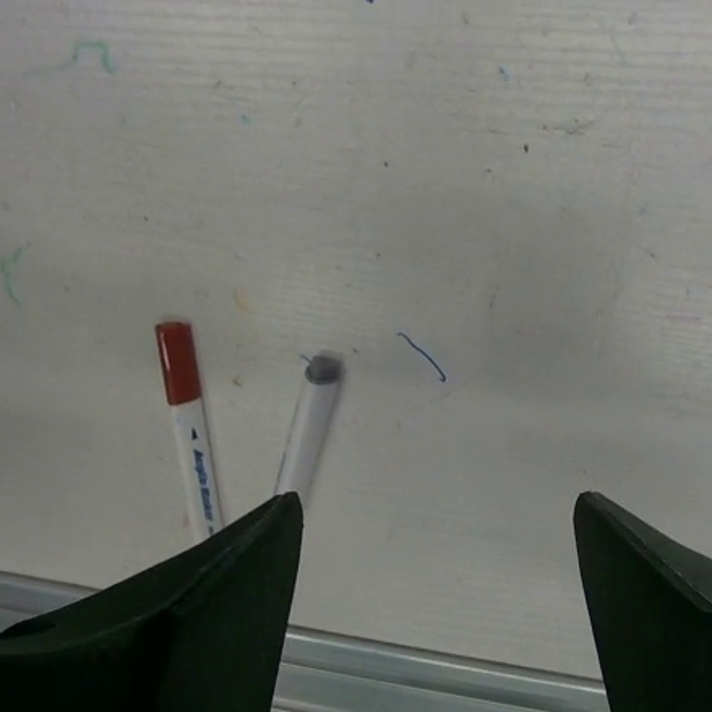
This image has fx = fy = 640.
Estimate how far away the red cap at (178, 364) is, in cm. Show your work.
Physical size ≈ 3.2 cm
Edge pixels: (171, 321), (185, 401)
Size in the image = √((185 - 171)² + (401 - 321)²) = 81 px
Depth = focal length · physical size / size in the image = 640 · 3.2 / 81 = 25.3 cm
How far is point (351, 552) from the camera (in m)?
0.27
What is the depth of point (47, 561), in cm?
29.5
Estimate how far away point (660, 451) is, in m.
0.23
